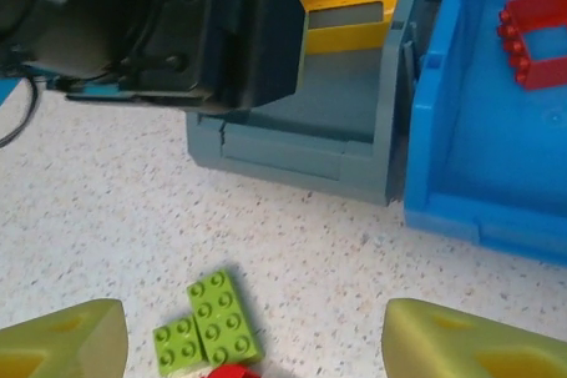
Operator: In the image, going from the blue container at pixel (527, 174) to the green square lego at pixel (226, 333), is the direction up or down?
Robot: down
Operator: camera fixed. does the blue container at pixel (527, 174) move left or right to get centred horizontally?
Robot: left
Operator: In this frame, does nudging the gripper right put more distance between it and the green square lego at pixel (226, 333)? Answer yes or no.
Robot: yes
